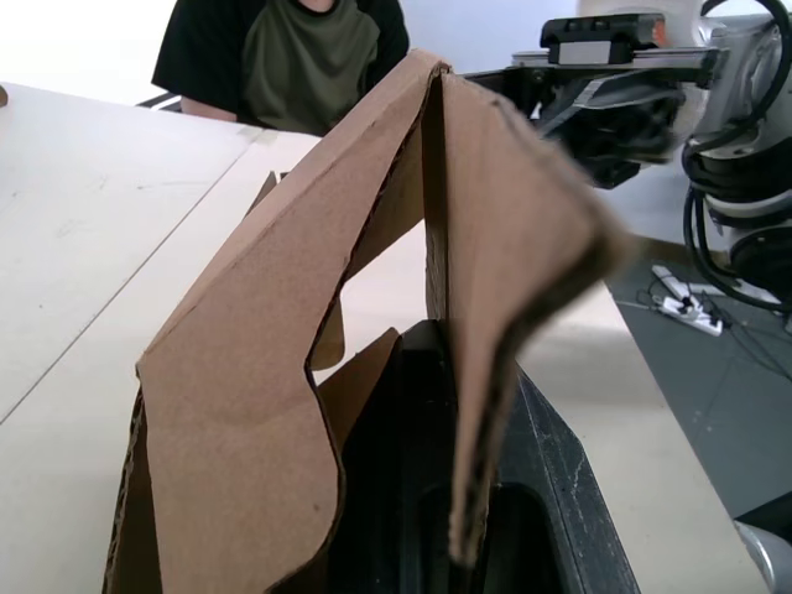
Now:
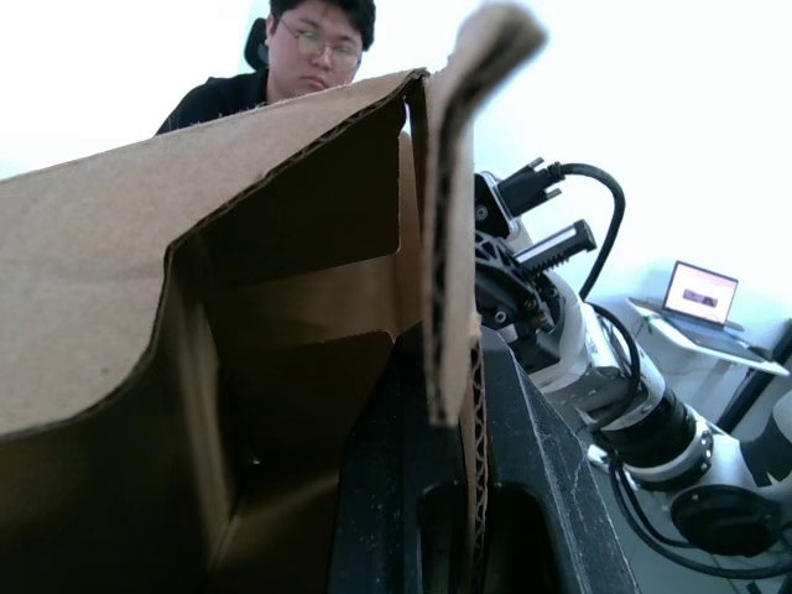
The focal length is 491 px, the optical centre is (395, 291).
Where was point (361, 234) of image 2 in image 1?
moved
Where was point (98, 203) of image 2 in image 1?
moved
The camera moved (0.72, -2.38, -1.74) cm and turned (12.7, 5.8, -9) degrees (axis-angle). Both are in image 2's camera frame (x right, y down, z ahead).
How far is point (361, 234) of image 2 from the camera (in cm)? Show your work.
In image 1: it moved, so can't triangulate
Depth by eye ≈ 12.0 cm
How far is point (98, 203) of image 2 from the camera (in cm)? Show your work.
In image 1: it moved, so can't triangulate
Depth by eye ≈ 6.1 cm
